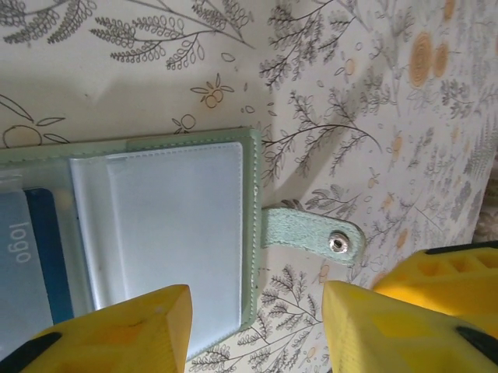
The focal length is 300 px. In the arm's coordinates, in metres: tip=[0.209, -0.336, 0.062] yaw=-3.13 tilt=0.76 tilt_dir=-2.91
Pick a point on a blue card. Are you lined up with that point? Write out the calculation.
Blue card: at (45, 256)
Where the gripper would land if lowered vertically: (190, 252)
Gap right in the image: about -0.047 m
Gap up in the image: about 0.017 m
Image right, in the arm's axes = (cos(yaw), sin(yaw)) = (cos(-3.13), sin(-3.13)) = (-1.000, -0.012)
Image up, in the arm's axes = (-sin(yaw), cos(yaw)) = (0.012, -1.000)
Move = gap right * image right + gap up * image up = -0.047 * (-1.000, -0.012) + 0.017 * (0.012, -1.000) = (0.047, -0.016) m
Goal = tip + move = (0.209, -0.336) + (0.047, -0.016) = (0.256, -0.352) m
Length of the move = sqrt(0.047^2 + (-0.016)^2) = 0.050 m
Lined up (within 0.02 m)? 0.050 >= 0.02, so no
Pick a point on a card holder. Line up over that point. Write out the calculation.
Card holder: at (171, 225)
Where the gripper would land if lowered vertically: (190, 252)
Gap right in the image: about -0.007 m
Gap up in the image: about 0.014 m
Image right, in the arm's axes = (cos(yaw), sin(yaw)) = (cos(-3.13), sin(-3.13)) = (-1.000, -0.012)
Image up, in the arm's axes = (-sin(yaw), cos(yaw)) = (0.012, -1.000)
Move = gap right * image right + gap up * image up = -0.007 * (-1.000, -0.012) + 0.014 * (0.012, -1.000) = (0.007, -0.014) m
Goal = tip + move = (0.209, -0.336) + (0.007, -0.014) = (0.216, -0.350) m
Length of the move = sqrt(0.007^2 + (-0.014)^2) = 0.016 m
Lined up already (within 0.02 m)? 0.016 < 0.02, so yes
